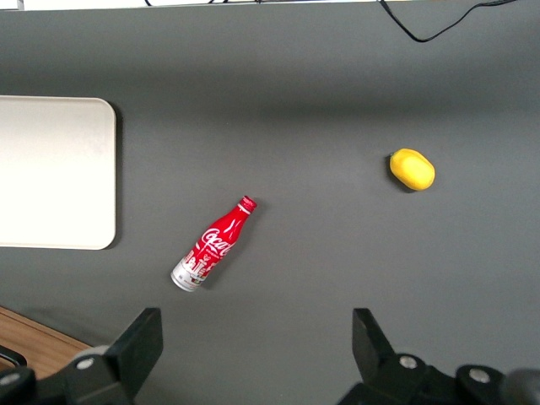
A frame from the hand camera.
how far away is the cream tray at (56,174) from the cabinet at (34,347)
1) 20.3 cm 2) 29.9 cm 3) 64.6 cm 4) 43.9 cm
2)
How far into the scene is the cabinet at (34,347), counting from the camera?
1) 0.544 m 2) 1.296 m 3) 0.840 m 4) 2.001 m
1)
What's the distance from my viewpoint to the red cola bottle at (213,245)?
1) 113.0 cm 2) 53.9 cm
2)
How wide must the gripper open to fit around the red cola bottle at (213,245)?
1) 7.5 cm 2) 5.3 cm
2)
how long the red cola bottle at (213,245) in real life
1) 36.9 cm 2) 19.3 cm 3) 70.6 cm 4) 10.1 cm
2)
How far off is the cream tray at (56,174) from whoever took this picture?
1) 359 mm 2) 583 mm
2)
